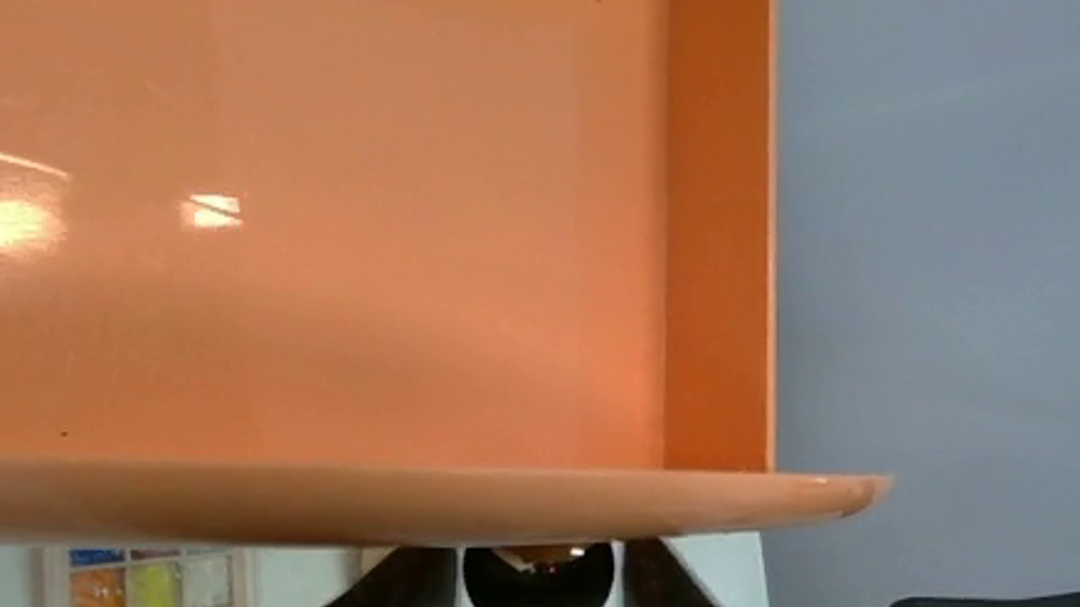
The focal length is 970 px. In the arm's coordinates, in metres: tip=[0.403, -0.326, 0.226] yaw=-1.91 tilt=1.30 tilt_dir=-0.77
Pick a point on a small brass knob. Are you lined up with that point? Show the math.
Small brass knob: pixel (541, 590)
Spot straight below the gripper: (536, 547)
Gap right in the picture ≈ -0.004 m
Gap up in the picture ≈ -0.007 m
Picture right, in the arm's axes = (cos(yaw), sin(yaw)) = (cos(-1.91), sin(-1.91)) = (-0.333, -0.943)
Picture up, in the arm's axes = (-sin(yaw), cos(yaw)) = (0.943, -0.333)
Move = gap right × picture right + gap up × picture up = -0.004 × (-0.333, -0.943) + (-0.007) × (0.943, -0.333) = (-0.005, 0.006) m
Target = tip + move = (0.403, -0.326) + (-0.005, 0.006) = (0.398, -0.320) m
Distance to move = √((-0.005)² + 0.006²) = 0.008 m
Lined up (within 0.02 m)? 0.008 < 0.02, so yes
